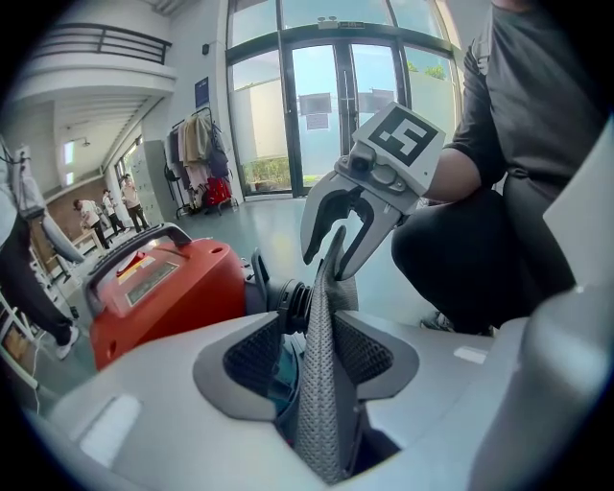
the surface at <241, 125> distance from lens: 178.0 centimeters
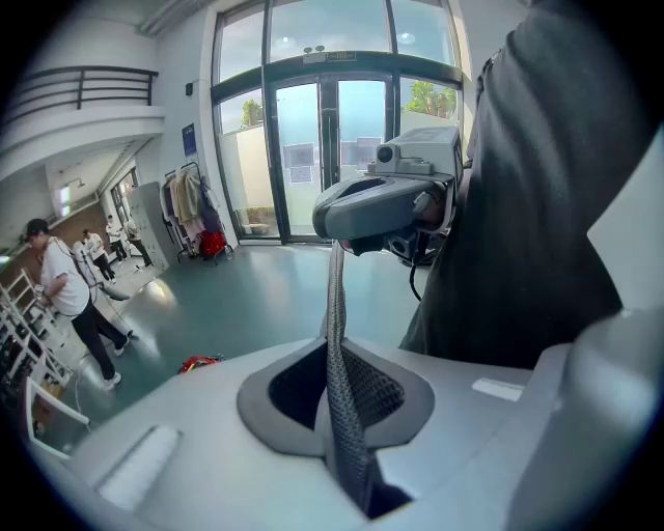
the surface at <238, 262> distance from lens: 217.1 centimeters
